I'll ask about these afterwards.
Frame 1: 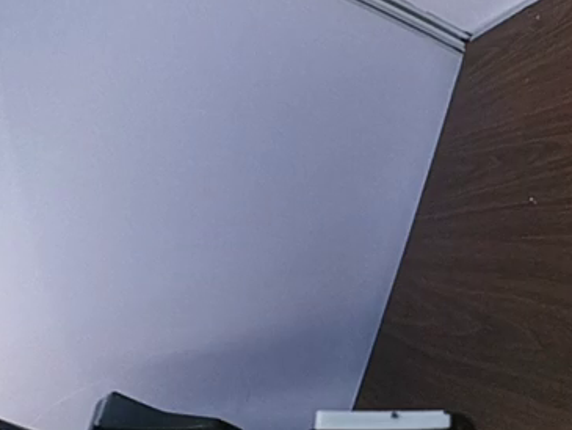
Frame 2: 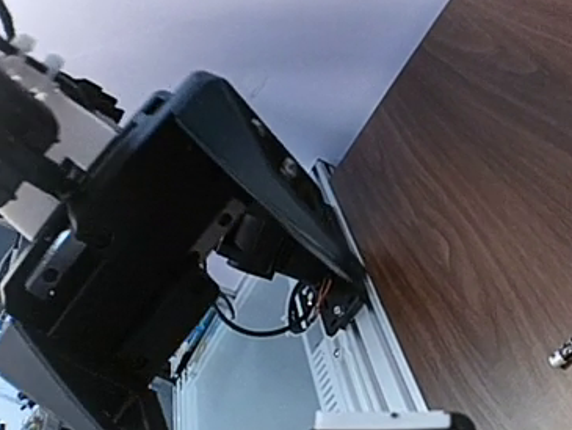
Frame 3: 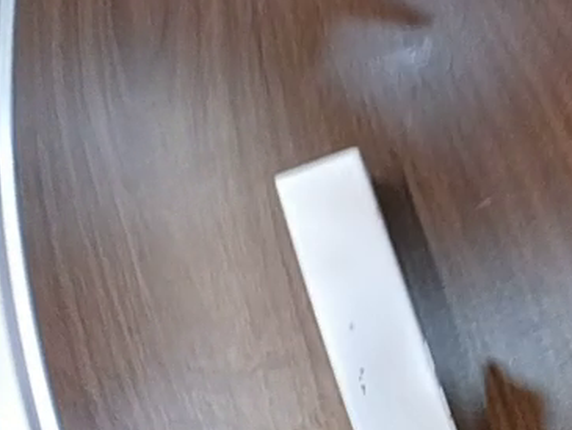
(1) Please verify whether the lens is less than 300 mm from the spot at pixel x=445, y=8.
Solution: yes
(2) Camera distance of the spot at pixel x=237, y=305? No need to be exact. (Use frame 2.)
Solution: about 876 mm
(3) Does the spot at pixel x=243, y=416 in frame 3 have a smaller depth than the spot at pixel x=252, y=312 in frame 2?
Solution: yes
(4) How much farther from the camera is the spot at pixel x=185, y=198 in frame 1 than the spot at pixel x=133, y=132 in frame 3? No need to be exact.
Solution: 540 mm
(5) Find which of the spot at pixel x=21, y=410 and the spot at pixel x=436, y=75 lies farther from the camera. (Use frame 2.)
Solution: the spot at pixel x=21, y=410
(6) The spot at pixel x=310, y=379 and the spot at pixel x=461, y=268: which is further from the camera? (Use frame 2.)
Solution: the spot at pixel x=310, y=379
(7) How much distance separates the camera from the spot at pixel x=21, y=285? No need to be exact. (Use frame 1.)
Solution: about 711 mm
